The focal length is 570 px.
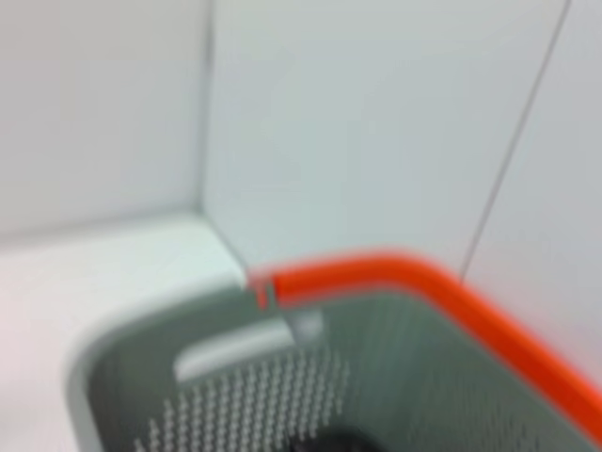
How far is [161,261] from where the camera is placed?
0.67 metres

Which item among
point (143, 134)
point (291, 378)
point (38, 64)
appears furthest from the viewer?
point (143, 134)

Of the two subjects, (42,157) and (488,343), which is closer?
(488,343)

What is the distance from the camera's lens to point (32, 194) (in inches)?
24.24

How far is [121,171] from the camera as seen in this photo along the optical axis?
659 mm

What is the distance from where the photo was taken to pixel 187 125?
26.47 inches

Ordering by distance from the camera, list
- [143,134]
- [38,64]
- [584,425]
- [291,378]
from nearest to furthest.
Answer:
[584,425], [291,378], [38,64], [143,134]

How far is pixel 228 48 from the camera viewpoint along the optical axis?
2.019ft

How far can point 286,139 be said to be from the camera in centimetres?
56.4

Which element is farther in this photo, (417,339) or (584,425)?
(417,339)

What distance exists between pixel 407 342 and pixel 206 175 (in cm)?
39.9

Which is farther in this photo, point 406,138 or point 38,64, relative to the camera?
point 38,64

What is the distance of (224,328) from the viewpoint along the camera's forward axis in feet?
1.17

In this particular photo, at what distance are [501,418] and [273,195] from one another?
32.7cm

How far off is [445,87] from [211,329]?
224mm

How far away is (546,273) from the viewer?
1.170 ft

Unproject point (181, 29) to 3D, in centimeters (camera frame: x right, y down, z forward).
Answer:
(-13.2, -20.9, 60.3)

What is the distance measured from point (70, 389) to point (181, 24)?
433mm

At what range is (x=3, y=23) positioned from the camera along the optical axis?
0.51 metres

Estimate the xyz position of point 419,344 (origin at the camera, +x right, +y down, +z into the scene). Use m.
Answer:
(0.083, 0.084, 0.419)

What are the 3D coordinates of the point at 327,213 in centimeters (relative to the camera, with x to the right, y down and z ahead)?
(2.0, -1.5, 53.4)

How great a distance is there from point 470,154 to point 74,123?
0.41m

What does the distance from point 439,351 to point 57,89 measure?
439 mm
